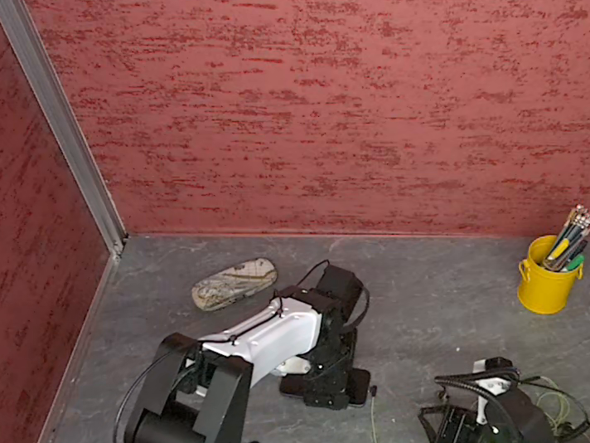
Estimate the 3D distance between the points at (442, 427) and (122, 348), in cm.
60.9
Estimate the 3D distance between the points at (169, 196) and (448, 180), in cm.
55.4
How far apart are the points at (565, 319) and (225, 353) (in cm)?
73.1
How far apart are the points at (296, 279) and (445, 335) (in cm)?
31.4
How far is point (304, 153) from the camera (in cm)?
110.6
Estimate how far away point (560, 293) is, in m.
1.097
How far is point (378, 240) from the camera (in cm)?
124.5
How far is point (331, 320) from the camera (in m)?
0.766
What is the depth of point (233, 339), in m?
0.613
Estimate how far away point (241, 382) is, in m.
0.552
